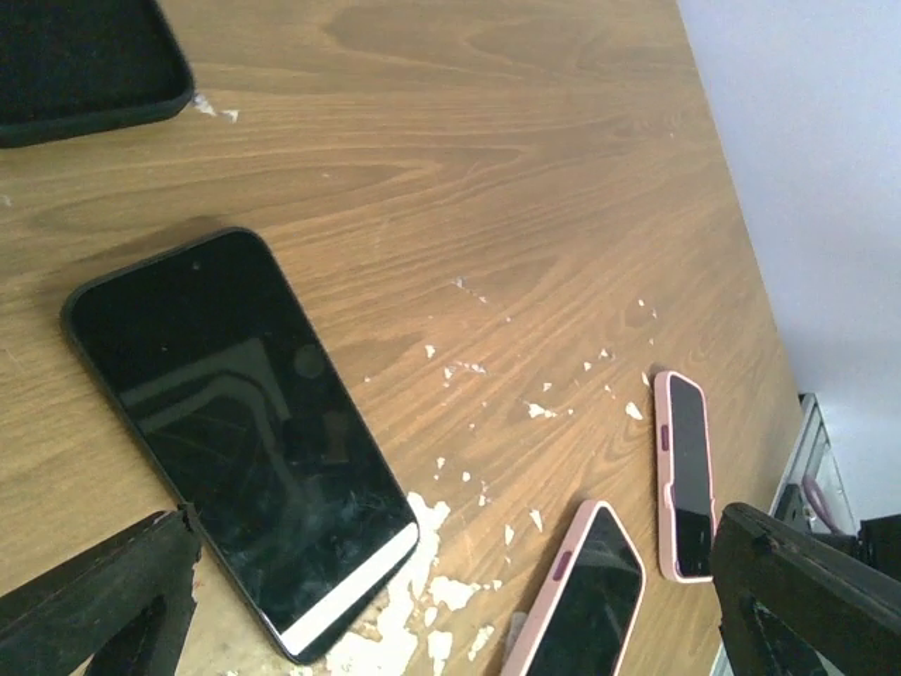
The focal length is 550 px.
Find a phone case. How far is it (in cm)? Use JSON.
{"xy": [662, 380], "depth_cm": 41.6}
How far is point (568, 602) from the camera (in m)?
0.28
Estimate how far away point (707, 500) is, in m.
0.43
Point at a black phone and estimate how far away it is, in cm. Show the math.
Location: (686, 503)
Edges: (682, 374), (688, 581)
Apparent size = √((688 − 682)² + (581 − 374)²) = 207 px
Physical size ≈ 15.1 cm
Depth = focal length × physical size ÷ apparent size = 550 × 15.1 ÷ 207 = 40.1 cm
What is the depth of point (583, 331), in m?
0.36
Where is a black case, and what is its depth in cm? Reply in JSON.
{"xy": [89, 66], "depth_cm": 17.4}
